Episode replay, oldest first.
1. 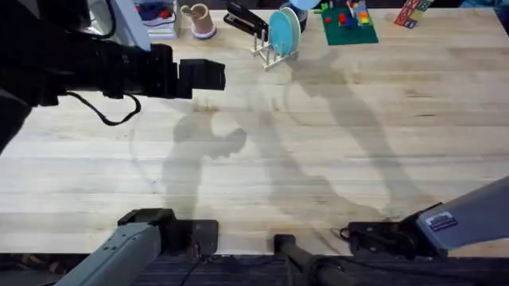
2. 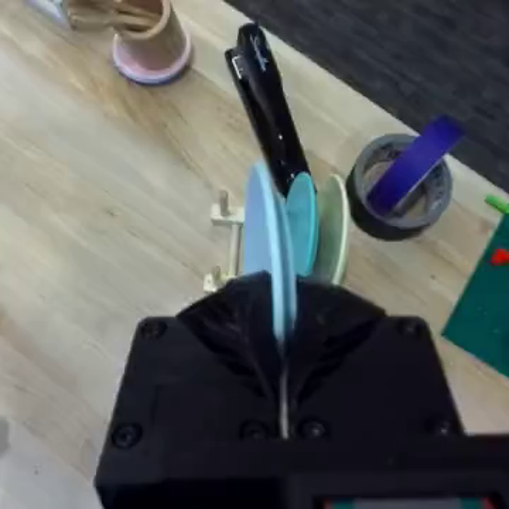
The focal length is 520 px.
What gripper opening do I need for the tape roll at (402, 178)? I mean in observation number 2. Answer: 2.7 cm
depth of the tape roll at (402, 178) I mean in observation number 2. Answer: 40.7 cm
